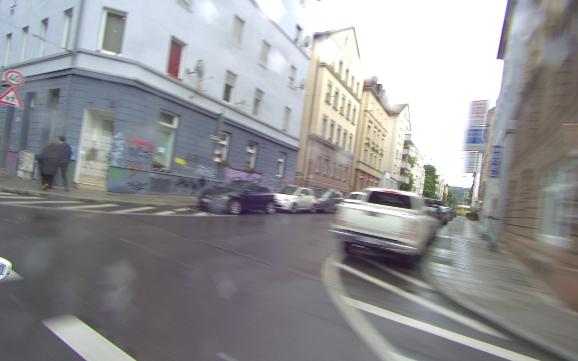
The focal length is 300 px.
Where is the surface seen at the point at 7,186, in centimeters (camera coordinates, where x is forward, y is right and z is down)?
(1028, -977, -7)

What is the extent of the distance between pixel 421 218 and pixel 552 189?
4062 mm

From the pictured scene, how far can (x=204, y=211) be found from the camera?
12.3m

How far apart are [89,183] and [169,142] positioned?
400 cm

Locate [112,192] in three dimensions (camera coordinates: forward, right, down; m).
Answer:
(12.26, -7.36, 0.13)

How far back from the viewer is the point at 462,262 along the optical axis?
803cm

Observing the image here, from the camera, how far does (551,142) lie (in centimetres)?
783

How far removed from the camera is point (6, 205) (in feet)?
26.3

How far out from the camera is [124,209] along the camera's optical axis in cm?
1006

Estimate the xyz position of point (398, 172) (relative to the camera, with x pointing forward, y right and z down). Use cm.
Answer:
(5923, 2154, -311)

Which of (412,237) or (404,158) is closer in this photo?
(412,237)

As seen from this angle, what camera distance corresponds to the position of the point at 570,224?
547 cm

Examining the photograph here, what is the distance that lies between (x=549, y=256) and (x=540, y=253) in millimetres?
843

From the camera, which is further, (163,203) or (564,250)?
(163,203)

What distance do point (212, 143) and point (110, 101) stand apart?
5388 mm

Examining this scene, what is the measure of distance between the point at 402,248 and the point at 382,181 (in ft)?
157

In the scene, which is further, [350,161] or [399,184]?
[399,184]

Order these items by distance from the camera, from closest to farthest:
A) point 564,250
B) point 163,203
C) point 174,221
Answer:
point 564,250 → point 174,221 → point 163,203

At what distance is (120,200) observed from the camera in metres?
10.8

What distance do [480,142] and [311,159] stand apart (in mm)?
20396

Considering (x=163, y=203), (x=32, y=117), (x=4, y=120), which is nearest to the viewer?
(x=163, y=203)

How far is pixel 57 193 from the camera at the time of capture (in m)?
10.3

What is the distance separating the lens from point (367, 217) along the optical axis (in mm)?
6487
